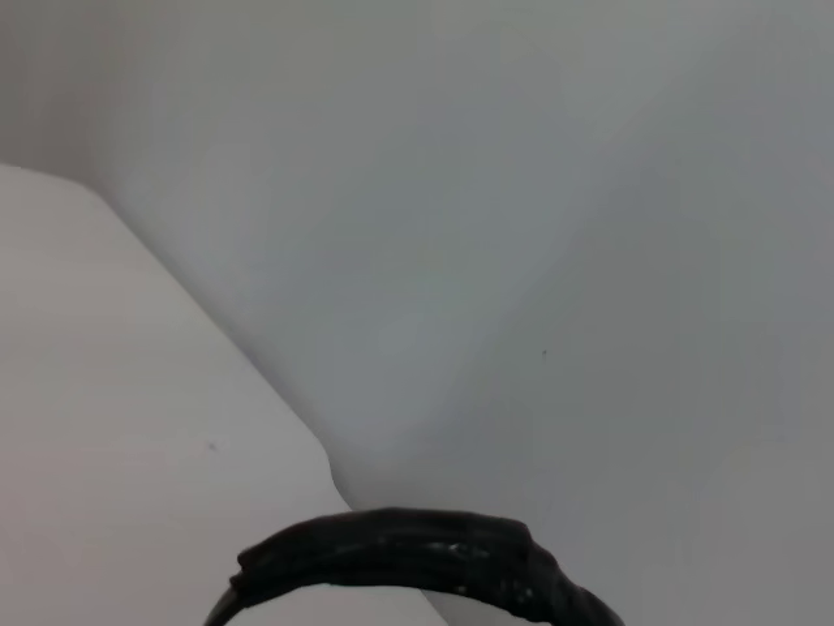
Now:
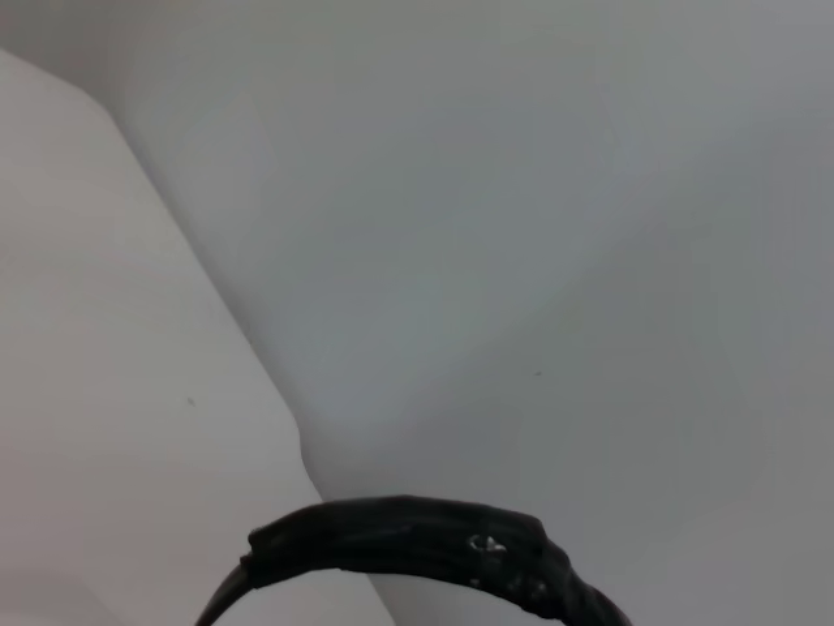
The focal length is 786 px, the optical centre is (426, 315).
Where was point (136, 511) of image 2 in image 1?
[164, 562]
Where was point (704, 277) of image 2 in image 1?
[678, 221]
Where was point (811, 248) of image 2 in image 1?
[776, 169]
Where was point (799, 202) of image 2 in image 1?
[755, 127]
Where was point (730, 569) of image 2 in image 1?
[762, 506]
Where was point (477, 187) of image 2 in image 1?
[447, 184]
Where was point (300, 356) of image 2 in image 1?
[315, 385]
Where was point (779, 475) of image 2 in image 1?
[791, 402]
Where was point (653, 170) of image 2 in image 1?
[609, 128]
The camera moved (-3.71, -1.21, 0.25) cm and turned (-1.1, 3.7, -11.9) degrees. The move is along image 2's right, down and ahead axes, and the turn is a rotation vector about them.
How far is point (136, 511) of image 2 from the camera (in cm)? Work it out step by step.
Same point in image 1: (164, 562)
Lens distortion: small
With the camera's turn undone = (164, 562) rotated by (1.1, -3.7, 11.9) degrees = (63, 486)
Disparity in x = 63 − 136 = -73 px
Pixels from centre = 63 − 426 = -363 px
Depth = (focal length × move right − pixels from centre × move ahead) / disparity = (786 × (-3.71) − (-363) × 0.25) / (-73) = (-2916.06 − (-90.75)) / (-73) = -2825.31 / (-73) = 38.7 cm
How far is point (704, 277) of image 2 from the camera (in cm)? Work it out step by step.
Same point in image 1: (678, 221)
Lens distortion: small
With the camera's turn undone = (678, 221) rotated by (1.1, -3.7, 11.9) degrees = (639, 256)
Disparity in x = 639 − 704 = -65 px
Pixels from centre = 639 − 426 = 213 px
Depth = (focal length × move right − pixels from centre × move ahead) / disparity = (786 × (-3.71) − 213 × 0.25) / (-65) = (-2916.06 − 53.25) / (-65) = -2969.31 / (-65) = 45.7 cm
